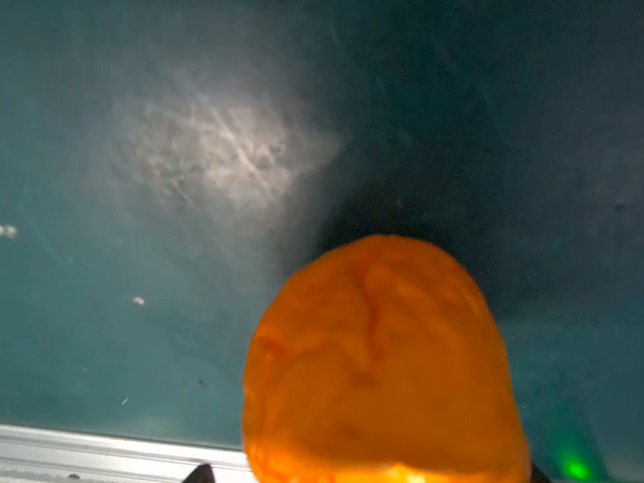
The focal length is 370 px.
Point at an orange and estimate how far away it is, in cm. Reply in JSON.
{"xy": [384, 438], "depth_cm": 6.4}
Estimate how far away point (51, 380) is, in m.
0.162
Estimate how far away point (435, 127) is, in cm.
8.2
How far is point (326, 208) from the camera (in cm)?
9.7
